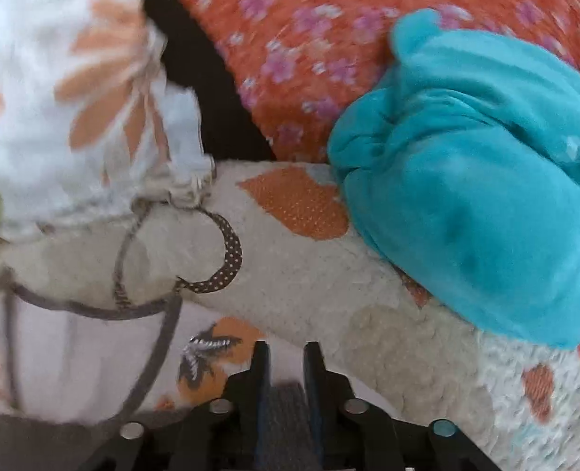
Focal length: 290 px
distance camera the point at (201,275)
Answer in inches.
It's 7.7 in away.

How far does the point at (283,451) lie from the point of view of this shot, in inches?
Looks like 4.7 in.

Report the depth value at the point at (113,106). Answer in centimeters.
I'd estimate 18.5 cm.

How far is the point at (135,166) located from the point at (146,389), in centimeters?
Just about 18.9 cm.

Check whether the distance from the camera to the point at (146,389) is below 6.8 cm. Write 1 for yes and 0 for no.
0

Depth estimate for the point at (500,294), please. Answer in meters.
Looks like 0.145 m.

